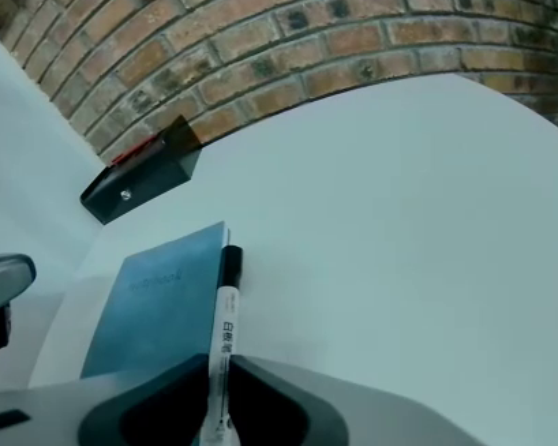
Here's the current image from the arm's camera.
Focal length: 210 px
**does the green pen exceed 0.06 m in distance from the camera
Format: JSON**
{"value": null}

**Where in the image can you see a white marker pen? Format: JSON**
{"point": [225, 310]}

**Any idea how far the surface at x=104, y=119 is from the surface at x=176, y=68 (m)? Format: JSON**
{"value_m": 0.196}

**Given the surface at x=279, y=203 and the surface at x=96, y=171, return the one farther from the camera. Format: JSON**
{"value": "surface at x=96, y=171"}

